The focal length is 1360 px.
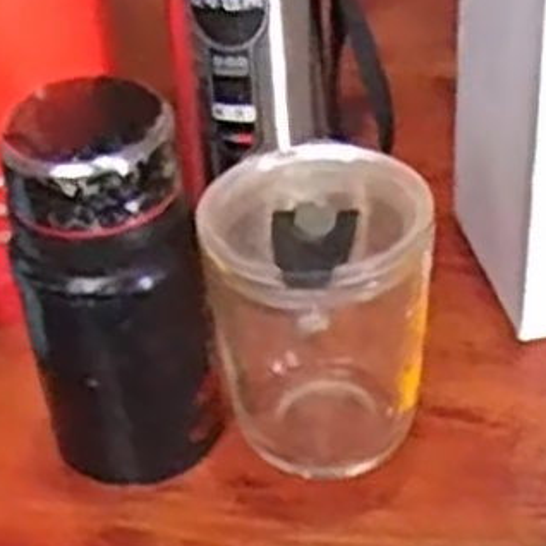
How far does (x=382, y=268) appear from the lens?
0.490m

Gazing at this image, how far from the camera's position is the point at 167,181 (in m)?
0.490

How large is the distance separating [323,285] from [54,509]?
6.37 inches

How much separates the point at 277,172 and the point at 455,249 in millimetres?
160

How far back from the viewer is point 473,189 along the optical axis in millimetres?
654

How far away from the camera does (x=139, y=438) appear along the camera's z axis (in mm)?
554

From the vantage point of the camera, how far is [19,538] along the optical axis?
551 mm

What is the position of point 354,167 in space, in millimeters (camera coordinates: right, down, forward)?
(32, -41, 532)

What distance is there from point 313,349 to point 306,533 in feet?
0.298

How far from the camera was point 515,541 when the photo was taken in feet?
1.731

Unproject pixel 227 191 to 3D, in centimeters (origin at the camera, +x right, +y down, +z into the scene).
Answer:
(-1.8, -3.1, 53.3)

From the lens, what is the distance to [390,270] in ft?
1.616

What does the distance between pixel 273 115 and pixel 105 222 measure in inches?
4.87

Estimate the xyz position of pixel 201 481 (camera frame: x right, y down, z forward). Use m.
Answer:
(-0.030, 0.087, 0.561)

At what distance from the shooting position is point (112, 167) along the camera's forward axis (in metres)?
0.476

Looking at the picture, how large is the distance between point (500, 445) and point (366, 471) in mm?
58

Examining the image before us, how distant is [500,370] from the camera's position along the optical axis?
604 mm
